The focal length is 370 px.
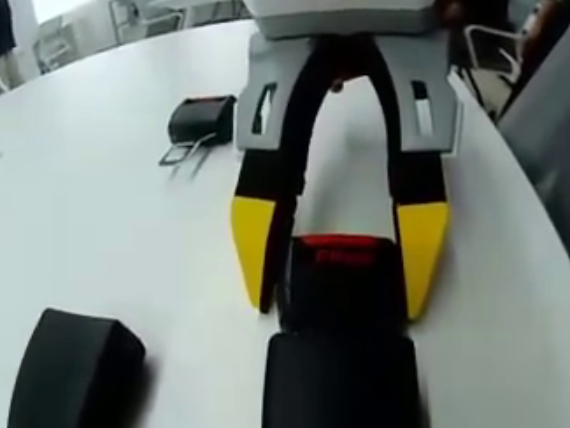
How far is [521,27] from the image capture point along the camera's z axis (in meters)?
1.367

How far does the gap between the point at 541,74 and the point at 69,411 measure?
14.78 inches

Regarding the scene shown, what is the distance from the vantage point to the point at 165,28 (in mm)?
2114

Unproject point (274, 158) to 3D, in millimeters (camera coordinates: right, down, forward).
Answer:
(-5, -24, 162)

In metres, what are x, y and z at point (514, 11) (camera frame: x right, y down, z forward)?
(0.998, -1.044, 1.334)

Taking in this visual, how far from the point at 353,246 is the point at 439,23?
112mm

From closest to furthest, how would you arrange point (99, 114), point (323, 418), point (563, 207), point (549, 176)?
point (323, 418) < point (563, 207) < point (549, 176) < point (99, 114)

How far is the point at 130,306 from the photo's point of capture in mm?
172

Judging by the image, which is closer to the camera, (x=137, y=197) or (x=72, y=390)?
(x=72, y=390)

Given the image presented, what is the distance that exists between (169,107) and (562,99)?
1.153 ft

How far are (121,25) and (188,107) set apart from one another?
4.553 meters

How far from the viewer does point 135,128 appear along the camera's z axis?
1.081ft

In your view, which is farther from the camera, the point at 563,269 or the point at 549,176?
the point at 549,176

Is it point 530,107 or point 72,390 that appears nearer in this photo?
point 72,390

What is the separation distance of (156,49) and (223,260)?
1.816ft

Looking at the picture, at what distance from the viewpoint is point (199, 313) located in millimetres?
164

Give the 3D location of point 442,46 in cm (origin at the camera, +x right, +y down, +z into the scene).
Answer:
(6.8, -8.2, 14.9)

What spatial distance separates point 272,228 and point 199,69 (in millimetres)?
360

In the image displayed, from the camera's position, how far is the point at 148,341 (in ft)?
0.509

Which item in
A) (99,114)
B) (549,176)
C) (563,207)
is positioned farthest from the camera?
(99,114)

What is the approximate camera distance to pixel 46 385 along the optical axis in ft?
0.367

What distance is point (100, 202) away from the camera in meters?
0.245

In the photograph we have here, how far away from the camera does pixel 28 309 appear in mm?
180
